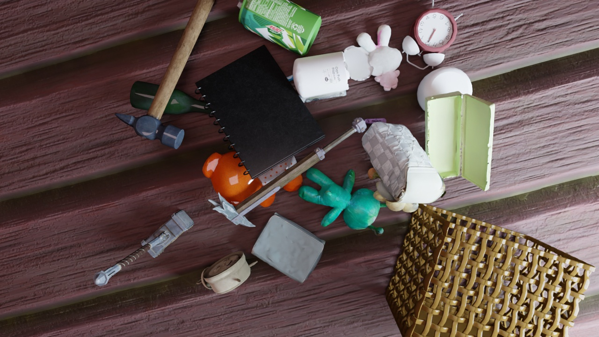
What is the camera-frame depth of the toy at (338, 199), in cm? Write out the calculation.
Edges: (306, 171), (383, 232)
Actual span across the view ≈ 19.6 cm
Span in pixels = √((383 - 306)² + (232 - 171)²) = 98 px
Focal length ≈ 430 px
Depth = focal length × actual span / span in pixels = 430 × 19.6 / 98 = 86.0 cm
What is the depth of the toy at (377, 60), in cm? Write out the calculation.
Edges: (364, 32), (389, 90)
Actual span across the view ≈ 12.6 cm
Span in pixels = √((389 - 364)² + (90 - 32)²) = 63 px
Depth = focal length × actual span / span in pixels = 430 × 12.6 / 63 = 86.0 cm
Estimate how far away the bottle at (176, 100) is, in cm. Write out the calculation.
Edges: (129, 95), (209, 111)
Actual span across the view ≈ 16.5 cm
Span in pixels = √((209 - 129)² + (111 - 95)²) = 82 px
Depth = focal length × actual span / span in pixels = 430 × 16.5 / 82 = 86.5 cm
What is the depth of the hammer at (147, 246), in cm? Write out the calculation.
Edges: (98, 286), (189, 216)
Actual span across the view ≈ 20.2 cm
Span in pixels = √((189 - 98)² + (286 - 216)²) = 115 px
Depth = focal length × actual span / span in pixels = 430 × 20.2 / 115 = 75.5 cm
